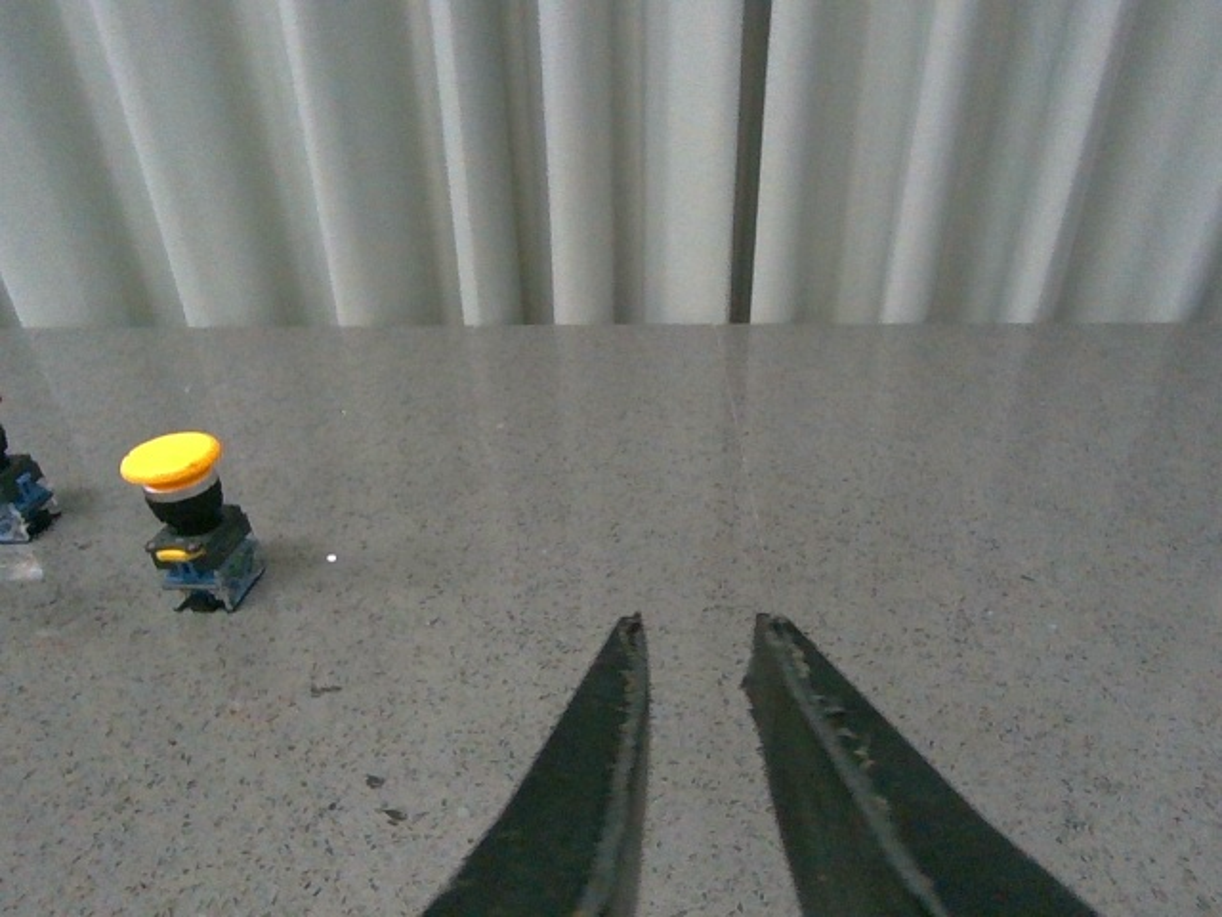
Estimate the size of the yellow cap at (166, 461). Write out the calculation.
Real size ≈ 3.7 cm
Edges: (123, 461), (216, 461)
Apparent size = 216 - 123 = 93 px
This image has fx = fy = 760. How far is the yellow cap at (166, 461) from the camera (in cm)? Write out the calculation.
Depth = focal length * real size / apparent size = 760 * 3.7 / 93 = 30.2 cm
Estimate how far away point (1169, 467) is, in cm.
44.9
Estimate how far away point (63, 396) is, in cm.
55.4
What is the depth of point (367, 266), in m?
0.677
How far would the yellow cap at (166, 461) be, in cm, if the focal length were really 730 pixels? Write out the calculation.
Depth = focal length * real size / apparent size = 730 * 3.7 / 93 = 29.0 cm
